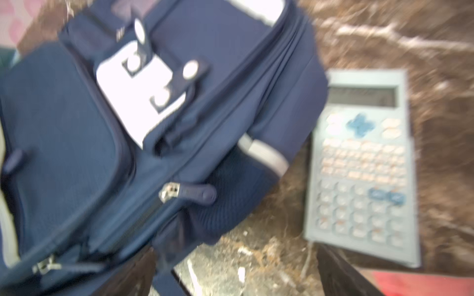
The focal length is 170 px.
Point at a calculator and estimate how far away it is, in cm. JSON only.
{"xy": [358, 166], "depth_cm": 14.8}
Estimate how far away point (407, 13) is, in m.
0.19
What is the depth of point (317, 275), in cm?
14.7
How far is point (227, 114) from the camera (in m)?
0.13
